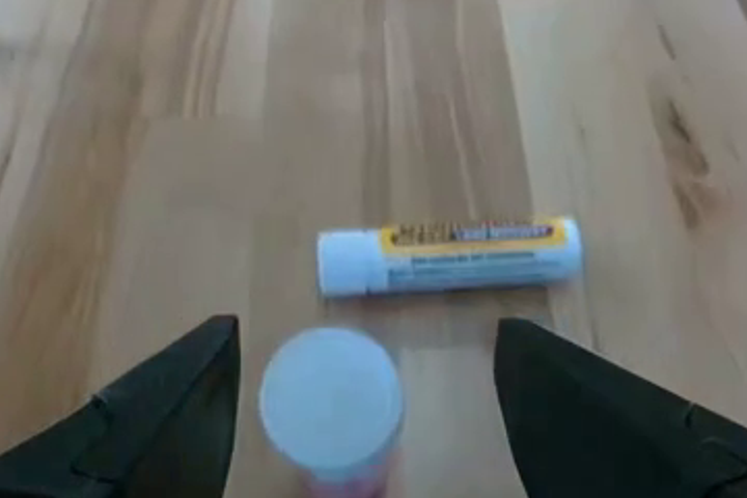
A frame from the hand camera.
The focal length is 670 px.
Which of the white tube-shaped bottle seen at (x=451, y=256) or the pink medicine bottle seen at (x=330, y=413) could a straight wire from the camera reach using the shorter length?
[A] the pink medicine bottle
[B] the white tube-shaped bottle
A
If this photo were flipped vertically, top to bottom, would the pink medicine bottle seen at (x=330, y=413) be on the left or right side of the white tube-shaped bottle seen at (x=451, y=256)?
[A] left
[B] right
A
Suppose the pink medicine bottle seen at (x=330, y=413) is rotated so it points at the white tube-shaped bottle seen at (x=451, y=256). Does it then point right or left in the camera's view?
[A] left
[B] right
B
